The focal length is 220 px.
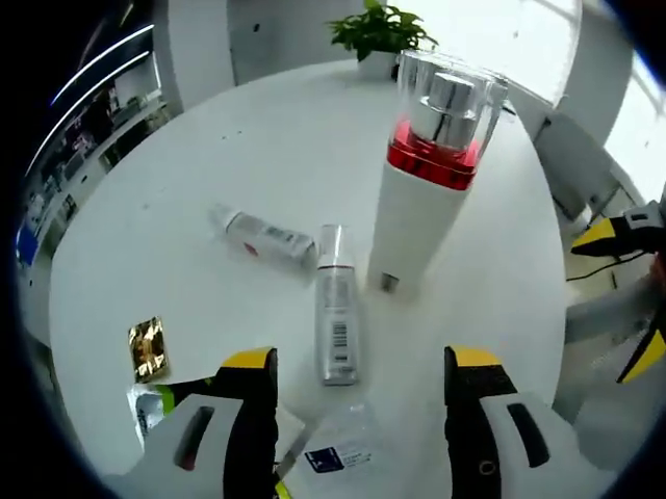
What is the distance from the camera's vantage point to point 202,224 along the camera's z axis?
21.3cm

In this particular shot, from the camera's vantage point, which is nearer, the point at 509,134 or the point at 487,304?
the point at 487,304

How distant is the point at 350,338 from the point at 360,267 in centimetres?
7.4

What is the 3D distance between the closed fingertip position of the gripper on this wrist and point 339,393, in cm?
5.0

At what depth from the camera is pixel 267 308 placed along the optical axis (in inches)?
6.61

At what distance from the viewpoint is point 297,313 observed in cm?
16.7

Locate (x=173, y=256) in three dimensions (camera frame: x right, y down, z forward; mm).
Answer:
(-206, 0, 187)

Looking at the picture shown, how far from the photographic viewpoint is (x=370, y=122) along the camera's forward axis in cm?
36.7

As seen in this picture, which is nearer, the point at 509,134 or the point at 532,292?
the point at 532,292

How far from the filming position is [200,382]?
0.123 m

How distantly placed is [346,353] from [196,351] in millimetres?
132

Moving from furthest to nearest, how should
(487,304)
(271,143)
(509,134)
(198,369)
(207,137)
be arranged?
(509,134)
(207,137)
(271,143)
(487,304)
(198,369)

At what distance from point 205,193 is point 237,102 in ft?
1.601

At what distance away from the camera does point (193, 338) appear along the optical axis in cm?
14.5

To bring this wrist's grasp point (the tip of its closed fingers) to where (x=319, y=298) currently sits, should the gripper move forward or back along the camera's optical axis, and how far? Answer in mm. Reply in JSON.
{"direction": "forward", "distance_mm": 23}

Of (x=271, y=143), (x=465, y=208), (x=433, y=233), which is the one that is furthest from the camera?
(x=271, y=143)

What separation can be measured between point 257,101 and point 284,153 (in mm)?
378

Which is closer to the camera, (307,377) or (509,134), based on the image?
(307,377)

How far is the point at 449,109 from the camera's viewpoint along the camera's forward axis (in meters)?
0.058

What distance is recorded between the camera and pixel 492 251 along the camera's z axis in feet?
0.696

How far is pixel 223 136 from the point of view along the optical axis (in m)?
0.339

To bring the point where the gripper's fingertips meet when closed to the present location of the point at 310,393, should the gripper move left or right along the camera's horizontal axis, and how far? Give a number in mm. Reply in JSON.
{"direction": "left", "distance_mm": 29}

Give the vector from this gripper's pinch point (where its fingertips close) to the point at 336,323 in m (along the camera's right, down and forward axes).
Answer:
(-0.009, -0.007, 0.013)

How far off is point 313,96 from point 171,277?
0.547 m

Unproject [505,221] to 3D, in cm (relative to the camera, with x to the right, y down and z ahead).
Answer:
(19.9, -4.5, 24.0)

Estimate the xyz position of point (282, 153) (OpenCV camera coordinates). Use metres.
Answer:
(-0.108, -0.154, 0.292)

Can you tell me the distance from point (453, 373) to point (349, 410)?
0.090 metres
